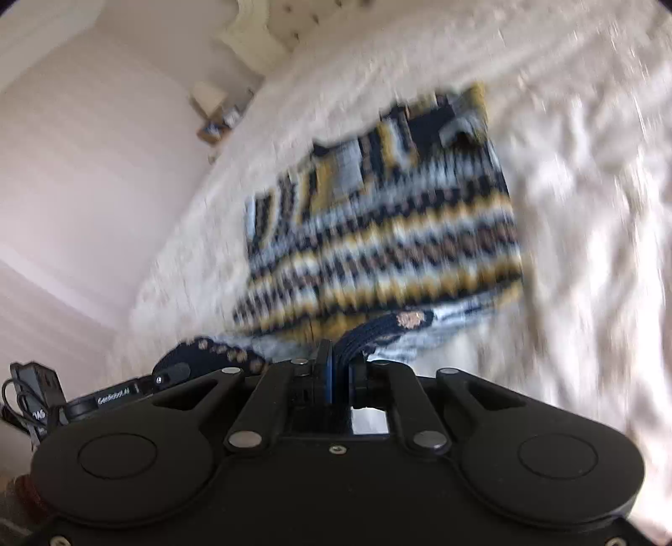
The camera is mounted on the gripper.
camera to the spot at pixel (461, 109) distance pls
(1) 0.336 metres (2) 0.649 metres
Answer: 1
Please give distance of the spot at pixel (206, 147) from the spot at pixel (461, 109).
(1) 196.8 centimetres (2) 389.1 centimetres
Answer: 1
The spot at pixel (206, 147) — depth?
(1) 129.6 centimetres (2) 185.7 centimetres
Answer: 2
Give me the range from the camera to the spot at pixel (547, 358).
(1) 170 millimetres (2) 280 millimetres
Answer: 1
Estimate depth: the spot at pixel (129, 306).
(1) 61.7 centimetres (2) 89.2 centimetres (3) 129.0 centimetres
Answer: 3
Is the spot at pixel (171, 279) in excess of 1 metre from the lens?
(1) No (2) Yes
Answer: 1
